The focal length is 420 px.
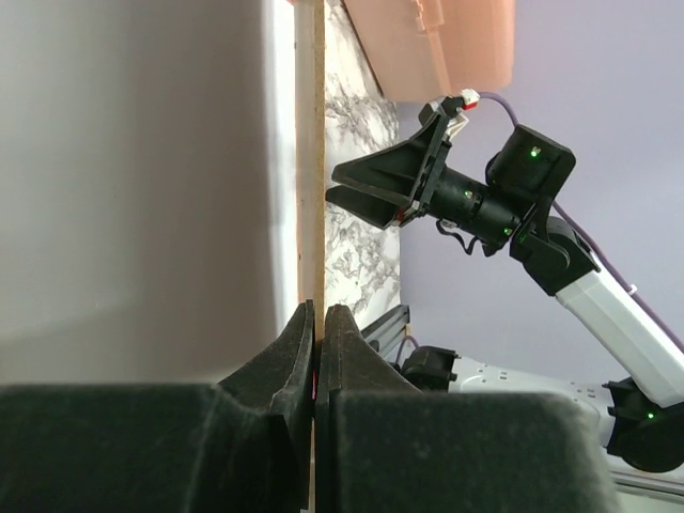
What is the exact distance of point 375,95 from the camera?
70.8 centimetres

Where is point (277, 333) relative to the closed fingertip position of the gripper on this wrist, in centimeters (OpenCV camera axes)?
(-6.4, 5.6, 28.7)

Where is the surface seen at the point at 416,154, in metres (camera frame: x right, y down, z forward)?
(0.071, -0.107, 0.416)

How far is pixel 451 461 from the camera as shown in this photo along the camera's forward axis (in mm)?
30

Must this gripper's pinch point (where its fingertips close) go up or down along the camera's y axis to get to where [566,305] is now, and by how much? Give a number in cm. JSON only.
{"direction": "down", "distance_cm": 2.9}

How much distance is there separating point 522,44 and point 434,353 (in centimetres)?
58.6

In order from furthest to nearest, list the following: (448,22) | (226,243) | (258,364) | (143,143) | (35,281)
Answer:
(448,22) → (226,243) → (143,143) → (35,281) → (258,364)

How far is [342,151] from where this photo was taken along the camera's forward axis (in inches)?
23.08

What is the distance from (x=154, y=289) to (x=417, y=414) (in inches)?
11.43

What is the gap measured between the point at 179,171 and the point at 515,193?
0.325 meters

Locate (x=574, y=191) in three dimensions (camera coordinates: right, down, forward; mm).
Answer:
(419, -127, 757)

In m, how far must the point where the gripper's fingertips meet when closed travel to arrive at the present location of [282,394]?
0.079

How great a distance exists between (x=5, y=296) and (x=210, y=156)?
0.582ft

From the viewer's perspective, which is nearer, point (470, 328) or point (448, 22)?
point (448, 22)

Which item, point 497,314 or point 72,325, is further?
point 497,314

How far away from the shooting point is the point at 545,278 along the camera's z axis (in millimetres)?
448

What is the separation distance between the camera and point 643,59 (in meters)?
0.691

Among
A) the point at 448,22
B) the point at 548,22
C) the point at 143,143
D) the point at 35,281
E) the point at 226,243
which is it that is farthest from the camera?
the point at 548,22

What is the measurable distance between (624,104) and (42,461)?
35.06 inches

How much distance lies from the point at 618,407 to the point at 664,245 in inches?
14.70

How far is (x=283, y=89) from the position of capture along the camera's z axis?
437 mm

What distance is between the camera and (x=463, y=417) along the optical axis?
0.032 metres

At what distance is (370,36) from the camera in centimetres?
61.3

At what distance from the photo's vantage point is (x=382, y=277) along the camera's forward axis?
0.761 meters

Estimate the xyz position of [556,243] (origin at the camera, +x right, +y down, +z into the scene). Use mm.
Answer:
(223, -20, 439)

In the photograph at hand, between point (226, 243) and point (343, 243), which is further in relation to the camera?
point (343, 243)

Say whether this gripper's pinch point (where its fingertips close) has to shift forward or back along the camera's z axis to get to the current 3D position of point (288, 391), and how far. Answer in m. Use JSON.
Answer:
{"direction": "back", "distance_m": 0.076}
